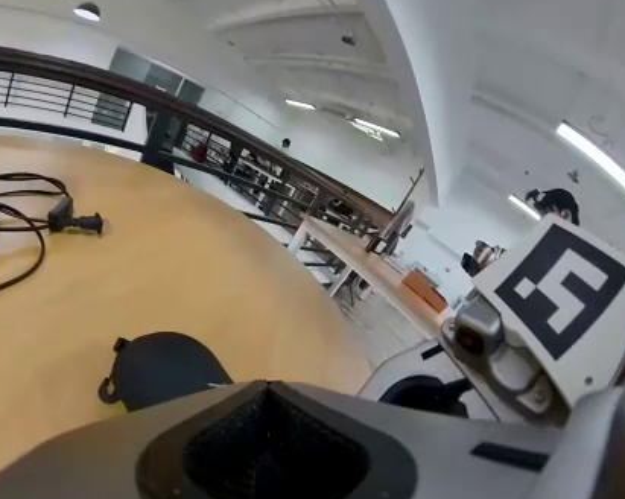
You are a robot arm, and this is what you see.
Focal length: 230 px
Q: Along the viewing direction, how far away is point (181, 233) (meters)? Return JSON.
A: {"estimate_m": 0.350}
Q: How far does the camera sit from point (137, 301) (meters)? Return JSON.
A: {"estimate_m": 0.181}
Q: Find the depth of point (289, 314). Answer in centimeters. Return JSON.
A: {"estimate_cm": 33.8}
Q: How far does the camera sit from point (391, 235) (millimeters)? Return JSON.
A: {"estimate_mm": 2541}
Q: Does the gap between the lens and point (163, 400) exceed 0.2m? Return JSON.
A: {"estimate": false}
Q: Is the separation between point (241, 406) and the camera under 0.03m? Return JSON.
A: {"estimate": false}
